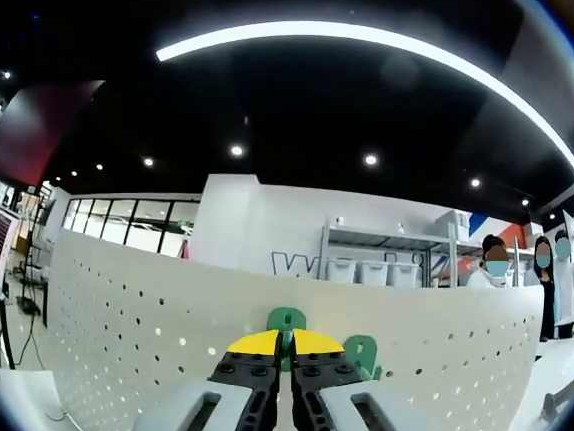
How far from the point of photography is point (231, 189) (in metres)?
2.77

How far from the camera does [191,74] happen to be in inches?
70.10

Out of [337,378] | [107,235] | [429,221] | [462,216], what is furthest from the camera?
[107,235]

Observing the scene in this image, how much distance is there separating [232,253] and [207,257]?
1.073 feet

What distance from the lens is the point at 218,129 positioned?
2.54 metres

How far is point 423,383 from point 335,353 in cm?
10.6

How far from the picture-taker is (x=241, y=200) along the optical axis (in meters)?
2.69

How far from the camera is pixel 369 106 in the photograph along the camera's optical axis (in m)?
1.92

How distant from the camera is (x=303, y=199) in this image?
2849mm

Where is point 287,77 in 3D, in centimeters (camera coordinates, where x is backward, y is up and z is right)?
(-181.9, 140.8, 0.8)

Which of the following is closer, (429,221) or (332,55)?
(332,55)

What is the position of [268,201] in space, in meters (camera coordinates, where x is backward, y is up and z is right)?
(-2.875, 0.192, -0.251)

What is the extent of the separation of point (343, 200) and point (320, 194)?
0.32 metres

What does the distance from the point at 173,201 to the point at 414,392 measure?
13.767 feet

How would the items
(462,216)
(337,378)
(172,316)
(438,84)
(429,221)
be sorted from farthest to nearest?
(429,221) > (462,216) > (438,84) > (172,316) > (337,378)

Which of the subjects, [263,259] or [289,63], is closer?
[289,63]

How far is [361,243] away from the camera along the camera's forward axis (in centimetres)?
238.1

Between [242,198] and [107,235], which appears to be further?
[107,235]

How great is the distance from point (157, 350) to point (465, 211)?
4025 millimetres

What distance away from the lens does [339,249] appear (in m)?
2.54

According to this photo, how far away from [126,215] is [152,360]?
192.37 inches

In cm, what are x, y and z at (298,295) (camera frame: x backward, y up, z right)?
(-13.2, -5.3, 0.8)

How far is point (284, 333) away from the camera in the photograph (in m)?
0.11
